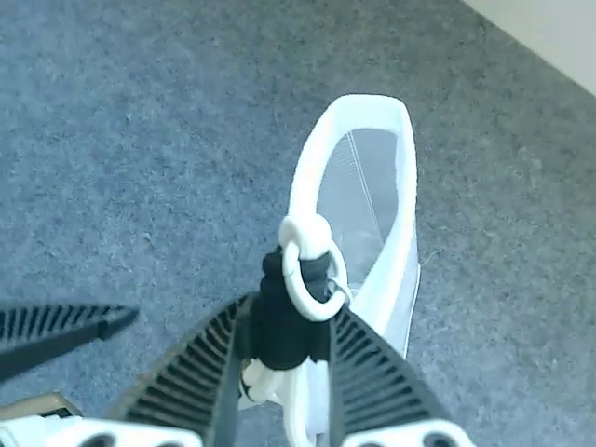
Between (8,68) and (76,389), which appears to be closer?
(76,389)

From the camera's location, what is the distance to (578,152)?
0.38 m

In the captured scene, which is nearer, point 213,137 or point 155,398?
point 155,398

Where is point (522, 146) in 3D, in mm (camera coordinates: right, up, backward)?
(193, 70, -381)

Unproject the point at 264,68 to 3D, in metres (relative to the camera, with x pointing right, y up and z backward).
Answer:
(-0.042, 0.148, -0.401)

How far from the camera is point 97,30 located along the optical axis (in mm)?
411

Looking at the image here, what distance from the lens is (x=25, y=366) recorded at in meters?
0.16

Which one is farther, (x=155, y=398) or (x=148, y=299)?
(x=148, y=299)

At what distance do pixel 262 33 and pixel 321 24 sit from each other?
0.06 m

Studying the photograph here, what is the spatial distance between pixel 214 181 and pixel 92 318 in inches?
8.12

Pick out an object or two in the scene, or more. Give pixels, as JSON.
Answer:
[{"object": "pouch", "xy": [362, 191]}, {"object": "white ring", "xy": [306, 265]}]

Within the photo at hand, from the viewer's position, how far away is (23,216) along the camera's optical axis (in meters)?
0.35

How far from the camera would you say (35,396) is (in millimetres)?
308

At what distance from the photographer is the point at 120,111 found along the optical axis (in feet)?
1.26

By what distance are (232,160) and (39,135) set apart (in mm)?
175

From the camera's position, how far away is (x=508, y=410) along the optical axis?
313 mm

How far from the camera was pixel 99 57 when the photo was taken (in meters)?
0.40

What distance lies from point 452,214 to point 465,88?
5.04 inches
